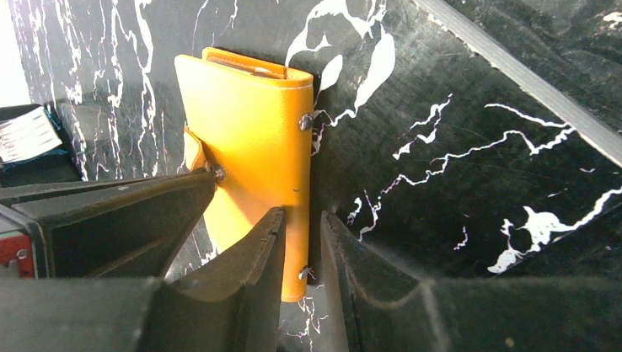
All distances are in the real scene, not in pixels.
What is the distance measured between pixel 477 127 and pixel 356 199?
53mm

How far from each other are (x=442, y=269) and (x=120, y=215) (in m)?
0.11

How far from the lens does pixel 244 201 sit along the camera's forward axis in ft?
0.55

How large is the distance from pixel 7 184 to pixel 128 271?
1.419 feet

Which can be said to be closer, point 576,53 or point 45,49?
point 576,53

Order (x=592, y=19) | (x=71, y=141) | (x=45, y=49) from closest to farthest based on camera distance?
(x=592, y=19), (x=45, y=49), (x=71, y=141)

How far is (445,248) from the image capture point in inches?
4.57

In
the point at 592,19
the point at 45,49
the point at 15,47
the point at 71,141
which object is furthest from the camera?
the point at 15,47

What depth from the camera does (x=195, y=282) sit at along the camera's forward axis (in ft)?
0.25

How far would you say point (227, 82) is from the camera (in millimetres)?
138

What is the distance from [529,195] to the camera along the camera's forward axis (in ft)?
0.30

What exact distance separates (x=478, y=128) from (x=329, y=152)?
0.186 ft

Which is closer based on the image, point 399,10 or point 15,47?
point 399,10

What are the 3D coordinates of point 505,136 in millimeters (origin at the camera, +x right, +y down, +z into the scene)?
(50, -10, 93)

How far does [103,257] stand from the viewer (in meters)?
0.12

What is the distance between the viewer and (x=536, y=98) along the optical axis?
8.5cm

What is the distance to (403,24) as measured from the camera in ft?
0.34

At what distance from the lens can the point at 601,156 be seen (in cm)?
8.0

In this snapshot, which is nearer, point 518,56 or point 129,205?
point 518,56

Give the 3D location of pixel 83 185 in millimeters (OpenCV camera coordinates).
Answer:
(-86, 4, 136)

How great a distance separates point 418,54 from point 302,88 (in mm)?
41

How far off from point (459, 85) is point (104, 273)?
12.4 cm

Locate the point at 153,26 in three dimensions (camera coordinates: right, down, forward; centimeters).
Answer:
(-9.1, -8.6, 20.8)
